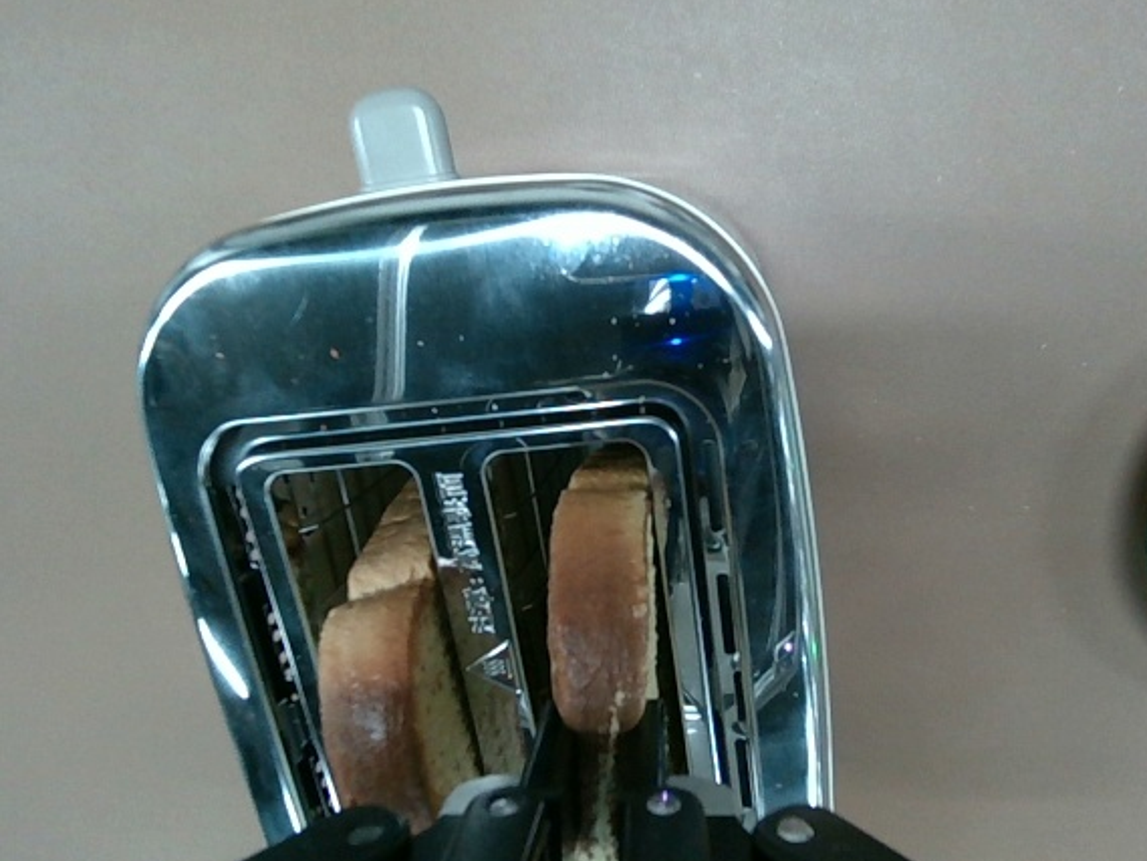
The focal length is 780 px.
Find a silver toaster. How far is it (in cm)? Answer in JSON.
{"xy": [436, 329], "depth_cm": 16.0}
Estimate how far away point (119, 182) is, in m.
0.345
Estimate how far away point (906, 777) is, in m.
0.400
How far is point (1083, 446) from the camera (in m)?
0.340
